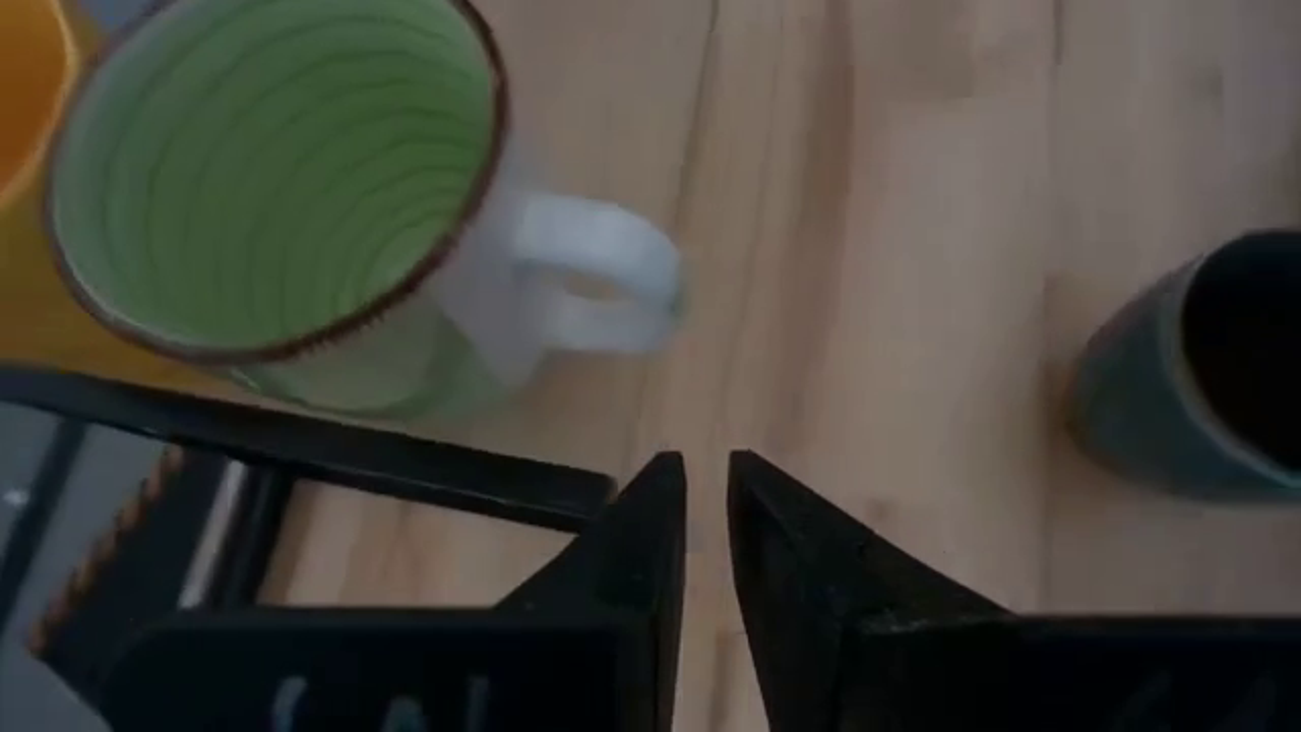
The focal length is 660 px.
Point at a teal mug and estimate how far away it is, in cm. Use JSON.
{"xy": [1186, 385], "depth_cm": 22.9}
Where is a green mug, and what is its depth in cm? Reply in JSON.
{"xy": [314, 236], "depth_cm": 16.2}
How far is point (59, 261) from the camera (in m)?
0.112
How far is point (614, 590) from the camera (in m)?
0.062
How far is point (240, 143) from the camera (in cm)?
14.3
